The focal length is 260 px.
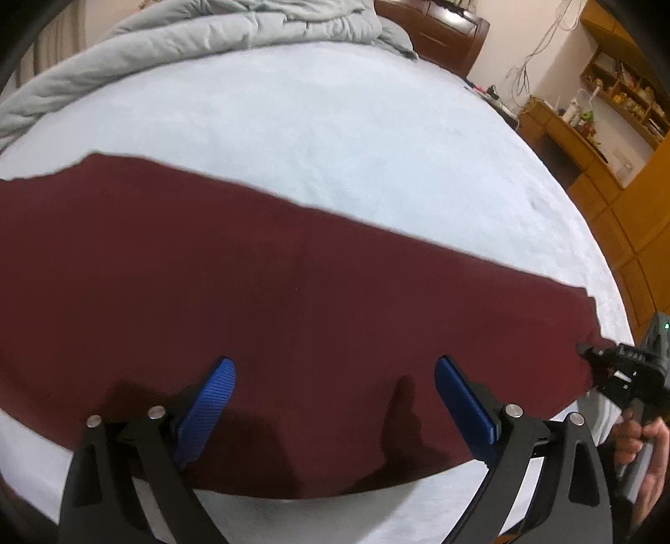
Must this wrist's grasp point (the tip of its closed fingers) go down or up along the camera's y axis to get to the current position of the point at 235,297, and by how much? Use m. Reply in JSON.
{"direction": "up", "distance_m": 0.029}

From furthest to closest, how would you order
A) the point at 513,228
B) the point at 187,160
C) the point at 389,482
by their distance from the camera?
the point at 513,228 → the point at 187,160 → the point at 389,482

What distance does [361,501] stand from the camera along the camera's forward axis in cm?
10.5

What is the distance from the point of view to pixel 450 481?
12.0 centimetres

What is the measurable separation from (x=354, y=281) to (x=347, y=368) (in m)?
0.057

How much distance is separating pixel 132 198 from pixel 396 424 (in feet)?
0.780

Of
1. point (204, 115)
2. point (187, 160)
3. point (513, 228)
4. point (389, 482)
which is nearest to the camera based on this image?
point (389, 482)

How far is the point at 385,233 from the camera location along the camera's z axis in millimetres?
197

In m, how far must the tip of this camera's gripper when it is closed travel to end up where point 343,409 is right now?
0.030

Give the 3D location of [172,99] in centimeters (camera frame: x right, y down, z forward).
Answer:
(-23.8, -27.4, 24.5)

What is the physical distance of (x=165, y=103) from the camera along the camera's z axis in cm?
23.6

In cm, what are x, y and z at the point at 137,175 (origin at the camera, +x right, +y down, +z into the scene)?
(-16.7, -9.4, 15.6)

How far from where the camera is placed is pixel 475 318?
0.179m

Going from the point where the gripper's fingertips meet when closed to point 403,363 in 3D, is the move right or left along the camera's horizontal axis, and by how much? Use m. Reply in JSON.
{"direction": "right", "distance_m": 0.041}

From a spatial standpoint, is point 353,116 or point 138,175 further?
point 353,116

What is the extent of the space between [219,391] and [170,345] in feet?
0.149

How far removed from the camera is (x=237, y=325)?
128 millimetres

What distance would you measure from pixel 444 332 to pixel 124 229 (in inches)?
9.16

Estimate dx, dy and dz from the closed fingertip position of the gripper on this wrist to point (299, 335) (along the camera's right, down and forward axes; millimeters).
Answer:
(-19, -9, 6)

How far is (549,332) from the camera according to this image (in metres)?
0.202

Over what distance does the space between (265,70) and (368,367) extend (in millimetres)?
562

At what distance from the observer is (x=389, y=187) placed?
25.2 cm

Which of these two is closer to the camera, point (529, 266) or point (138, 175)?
point (138, 175)

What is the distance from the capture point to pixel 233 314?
5.11 inches

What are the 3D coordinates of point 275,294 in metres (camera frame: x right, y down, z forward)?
(-0.033, 0.004, 0.142)

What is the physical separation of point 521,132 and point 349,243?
8.966 ft

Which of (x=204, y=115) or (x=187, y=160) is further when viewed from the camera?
(x=204, y=115)
